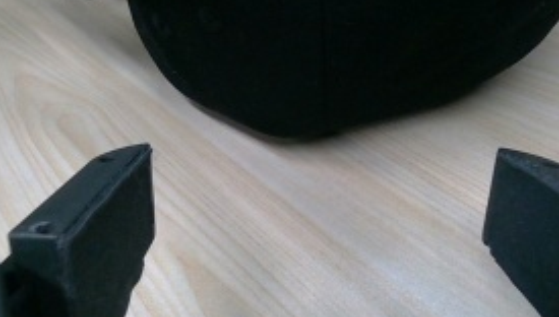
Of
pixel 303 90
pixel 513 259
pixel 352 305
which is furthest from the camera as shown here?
pixel 303 90

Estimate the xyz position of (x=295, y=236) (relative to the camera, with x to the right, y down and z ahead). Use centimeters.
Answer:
(0.5, 2.5, 14.6)

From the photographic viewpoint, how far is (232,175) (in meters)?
0.166

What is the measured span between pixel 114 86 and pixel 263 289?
131 millimetres

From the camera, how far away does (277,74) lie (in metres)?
0.148

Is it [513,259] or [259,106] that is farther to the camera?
[259,106]

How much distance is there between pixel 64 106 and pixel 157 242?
98 millimetres

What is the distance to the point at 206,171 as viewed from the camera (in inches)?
6.64

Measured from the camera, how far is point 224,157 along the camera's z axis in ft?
0.567

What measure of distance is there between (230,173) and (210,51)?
0.046 m

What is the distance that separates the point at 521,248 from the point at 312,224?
0.070 metres

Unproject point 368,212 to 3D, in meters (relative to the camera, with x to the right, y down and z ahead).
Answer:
(0.030, 0.018, 0.148)

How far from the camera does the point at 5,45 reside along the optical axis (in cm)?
25.2

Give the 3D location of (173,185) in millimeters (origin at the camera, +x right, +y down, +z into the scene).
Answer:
(-40, 10, 166)

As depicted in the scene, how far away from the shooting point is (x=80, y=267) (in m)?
0.061

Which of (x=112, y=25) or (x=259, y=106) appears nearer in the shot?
(x=259, y=106)

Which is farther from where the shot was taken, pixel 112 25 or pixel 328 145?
pixel 112 25

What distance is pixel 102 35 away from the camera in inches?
9.70

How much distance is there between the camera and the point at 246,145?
175mm

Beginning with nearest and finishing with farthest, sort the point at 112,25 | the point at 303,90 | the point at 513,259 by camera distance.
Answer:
the point at 513,259 → the point at 303,90 → the point at 112,25

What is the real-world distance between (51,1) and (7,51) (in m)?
0.056

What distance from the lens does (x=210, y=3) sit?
0.138m
